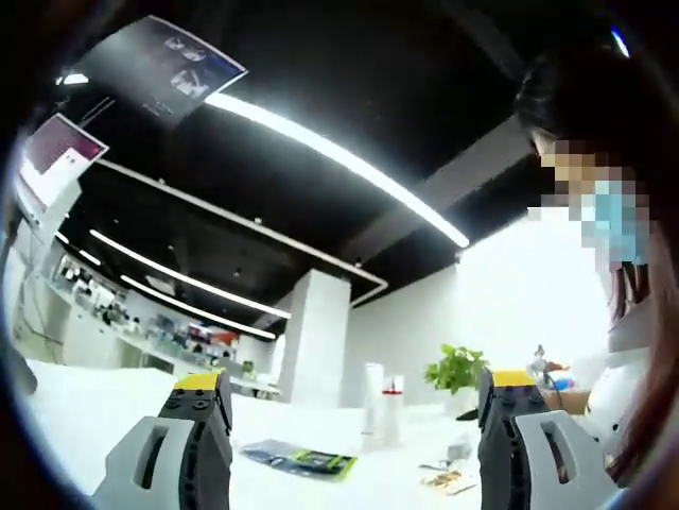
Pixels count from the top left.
Measured from the camera, the spot at (207,191) is 271 cm away.
From the camera's viewpoint, the closer of the spot at (203,312) and the spot at (279,180) is the spot at (279,180).
Between the spot at (517,308) and the spot at (211,236), the greater distance from the camera belongs to the spot at (211,236).
